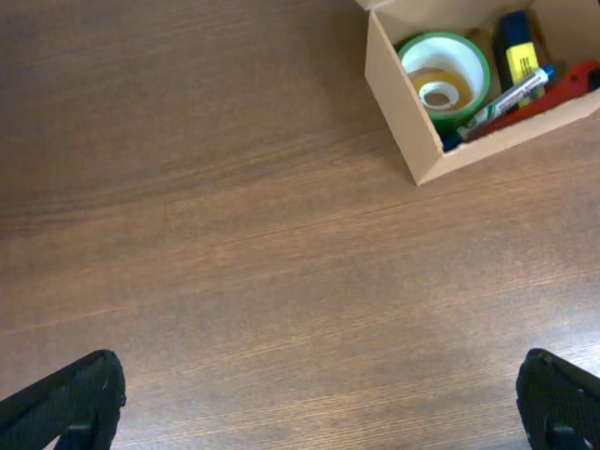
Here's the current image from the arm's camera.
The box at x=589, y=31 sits 41.2 cm from the gripper's fingertips.
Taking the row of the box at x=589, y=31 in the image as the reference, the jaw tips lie below it.
